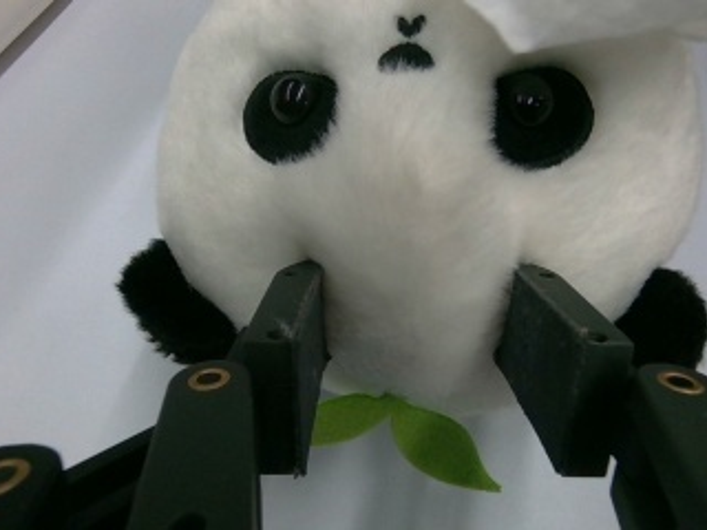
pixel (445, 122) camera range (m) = 0.098
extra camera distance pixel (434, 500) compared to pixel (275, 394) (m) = 0.075
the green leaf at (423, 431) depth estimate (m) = 0.153
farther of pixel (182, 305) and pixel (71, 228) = pixel (71, 228)
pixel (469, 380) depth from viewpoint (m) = 0.103
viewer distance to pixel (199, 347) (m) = 0.121
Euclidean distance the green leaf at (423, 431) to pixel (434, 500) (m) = 0.020
